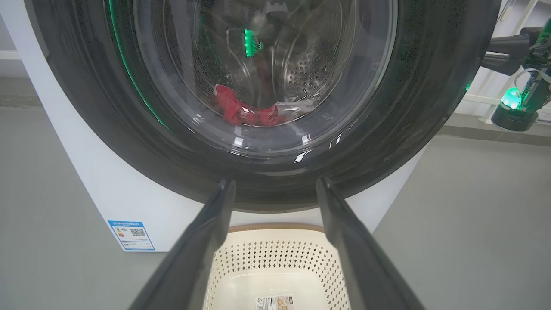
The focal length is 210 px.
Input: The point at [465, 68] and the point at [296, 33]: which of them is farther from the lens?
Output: The more distant is the point at [296, 33].
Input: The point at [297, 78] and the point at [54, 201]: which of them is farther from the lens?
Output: The more distant is the point at [54, 201].
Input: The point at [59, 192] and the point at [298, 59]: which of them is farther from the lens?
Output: The more distant is the point at [59, 192].
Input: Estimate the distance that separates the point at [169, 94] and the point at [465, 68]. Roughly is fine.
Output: I get 388 millimeters.
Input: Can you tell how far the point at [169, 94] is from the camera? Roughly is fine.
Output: I'd say 299 millimeters.
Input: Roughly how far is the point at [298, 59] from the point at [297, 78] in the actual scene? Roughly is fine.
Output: Approximately 31 millimeters.
